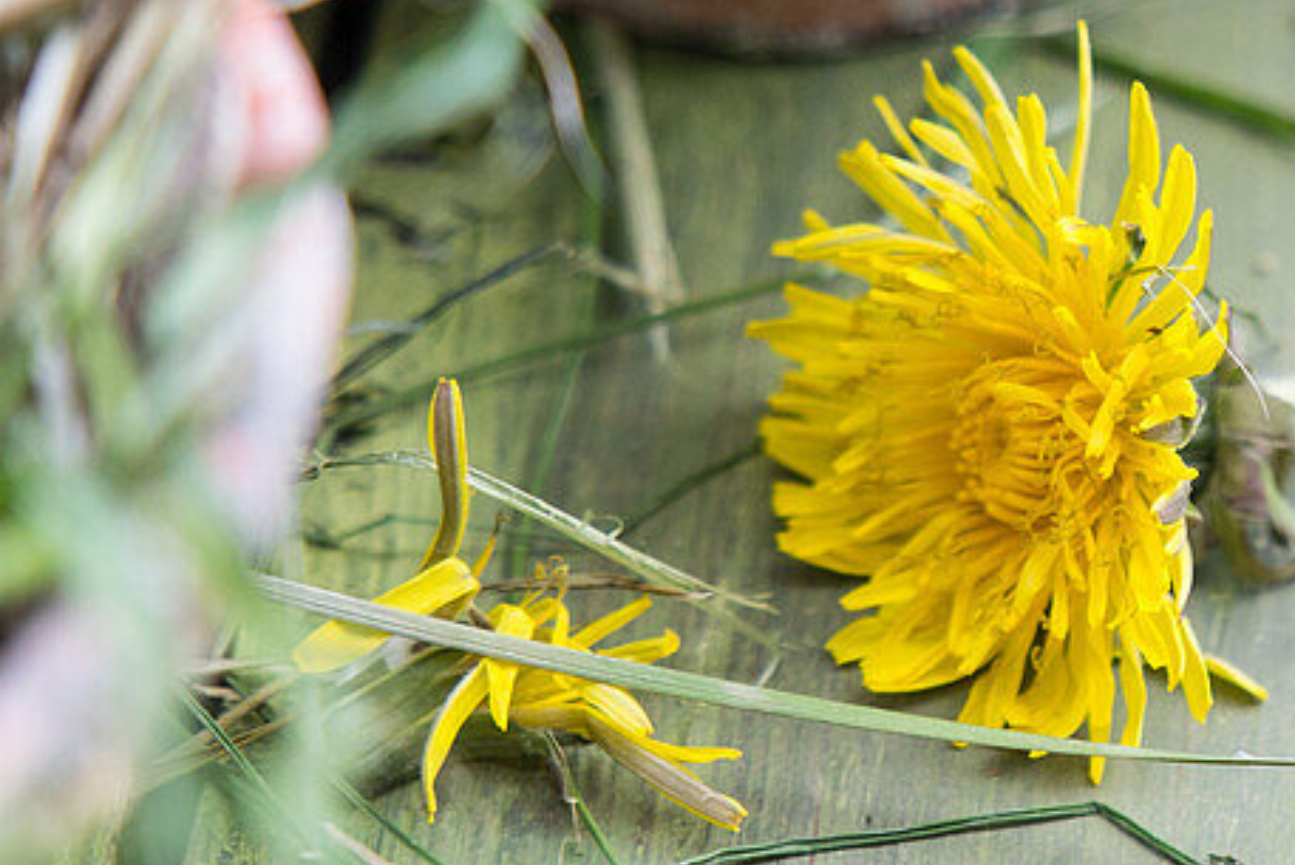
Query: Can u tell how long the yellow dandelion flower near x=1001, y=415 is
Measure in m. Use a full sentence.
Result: In real life, the yellow dandelion flower near x=1001, y=415 is about 0.042 m long.
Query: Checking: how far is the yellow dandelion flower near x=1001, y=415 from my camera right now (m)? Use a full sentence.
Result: The estimated depth of the yellow dandelion flower near x=1001, y=415 from the camera is 0.249 m.
